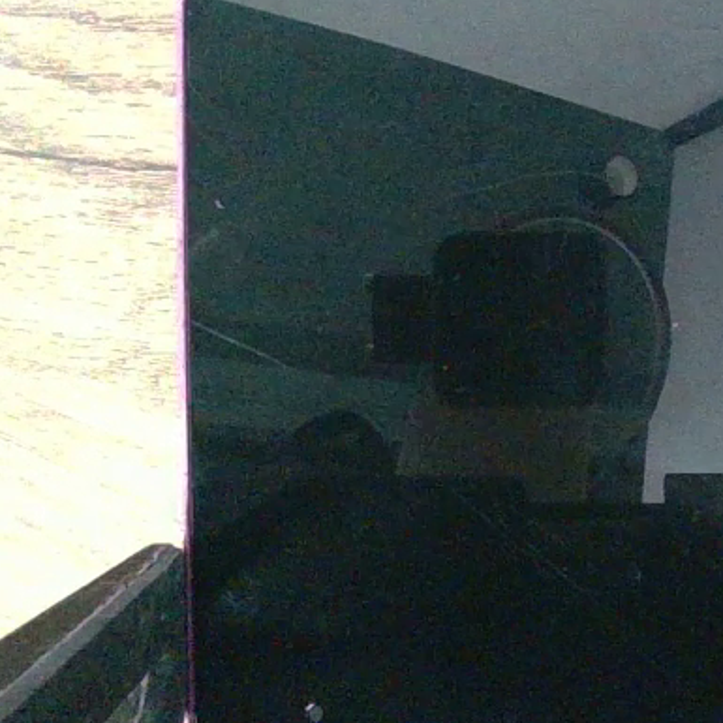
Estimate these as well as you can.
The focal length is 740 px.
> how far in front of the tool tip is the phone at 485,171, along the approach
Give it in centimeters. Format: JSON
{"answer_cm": 1.6}
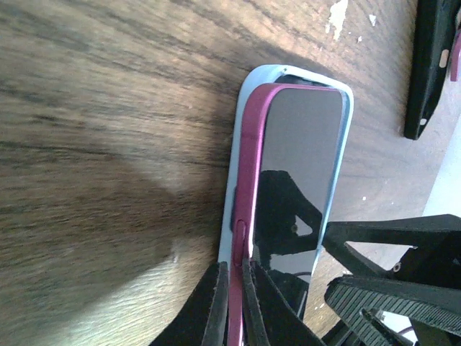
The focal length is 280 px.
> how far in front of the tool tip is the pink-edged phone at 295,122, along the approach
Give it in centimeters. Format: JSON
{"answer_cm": 2.9}
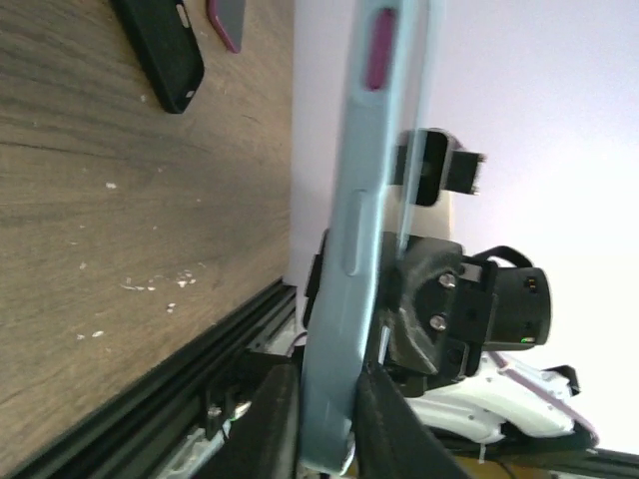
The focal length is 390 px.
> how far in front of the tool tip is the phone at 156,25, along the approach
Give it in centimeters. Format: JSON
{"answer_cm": 27.7}
